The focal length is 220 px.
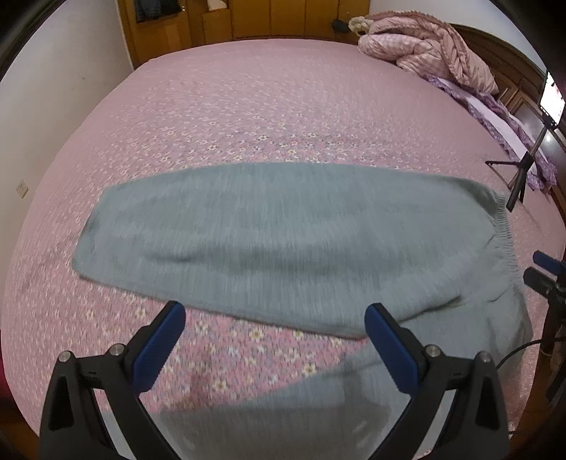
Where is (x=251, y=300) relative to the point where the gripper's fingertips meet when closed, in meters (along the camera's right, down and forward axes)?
(-0.017, 0.012, 0.038)

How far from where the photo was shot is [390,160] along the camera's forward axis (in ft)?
0.844

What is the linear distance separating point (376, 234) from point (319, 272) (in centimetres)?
7.4

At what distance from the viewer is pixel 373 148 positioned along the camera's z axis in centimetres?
26.9

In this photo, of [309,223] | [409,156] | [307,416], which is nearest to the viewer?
[307,416]

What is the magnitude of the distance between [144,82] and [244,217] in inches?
27.50

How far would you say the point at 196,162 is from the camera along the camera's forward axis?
0.247 metres

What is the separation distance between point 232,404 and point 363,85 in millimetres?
655

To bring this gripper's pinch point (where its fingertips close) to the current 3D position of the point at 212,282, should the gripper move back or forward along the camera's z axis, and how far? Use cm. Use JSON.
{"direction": "forward", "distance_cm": 4.5}

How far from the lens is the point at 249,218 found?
20.6 centimetres

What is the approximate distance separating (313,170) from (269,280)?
0.458 ft

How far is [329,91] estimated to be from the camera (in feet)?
1.212

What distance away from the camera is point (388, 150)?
0.882 ft

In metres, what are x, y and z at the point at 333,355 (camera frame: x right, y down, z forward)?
(0.046, 0.087, 0.147)

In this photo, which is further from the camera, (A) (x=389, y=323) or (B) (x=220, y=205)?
(B) (x=220, y=205)

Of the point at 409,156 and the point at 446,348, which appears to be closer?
the point at 446,348

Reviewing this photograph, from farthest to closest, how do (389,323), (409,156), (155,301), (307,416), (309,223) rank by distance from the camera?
1. (409,156)
2. (309,223)
3. (155,301)
4. (307,416)
5. (389,323)

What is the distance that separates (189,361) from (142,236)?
0.436ft

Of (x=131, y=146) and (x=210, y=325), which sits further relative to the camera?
(x=131, y=146)

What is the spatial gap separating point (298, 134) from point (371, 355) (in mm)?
277

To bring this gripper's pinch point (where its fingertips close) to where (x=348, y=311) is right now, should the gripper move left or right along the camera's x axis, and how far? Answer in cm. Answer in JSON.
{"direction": "right", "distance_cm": 6.1}

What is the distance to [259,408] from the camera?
0.417 ft

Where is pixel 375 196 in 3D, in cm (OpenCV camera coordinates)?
(11.5, -5.2, 22.3)

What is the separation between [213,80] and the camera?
0.404m

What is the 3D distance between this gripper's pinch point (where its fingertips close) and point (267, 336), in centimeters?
4.6

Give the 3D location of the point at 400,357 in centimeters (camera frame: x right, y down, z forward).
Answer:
(4.9, 4.5, 6.5)

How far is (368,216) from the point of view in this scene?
20.9 centimetres
